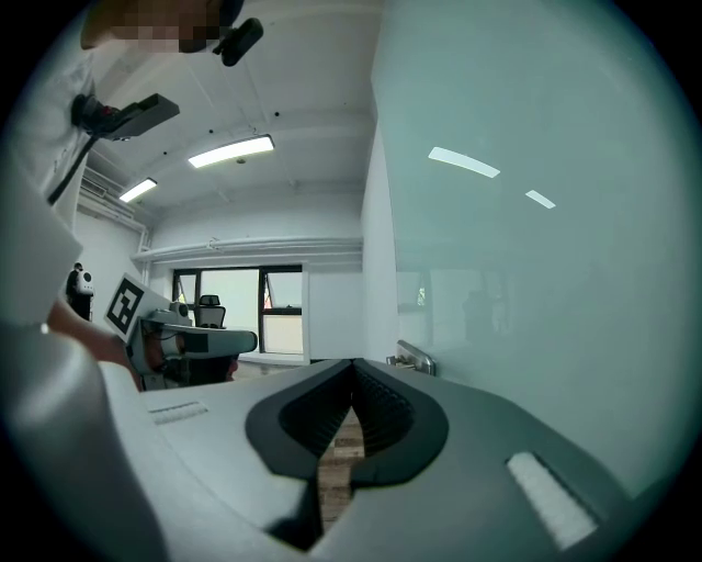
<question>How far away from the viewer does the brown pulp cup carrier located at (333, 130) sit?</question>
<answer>not found</answer>
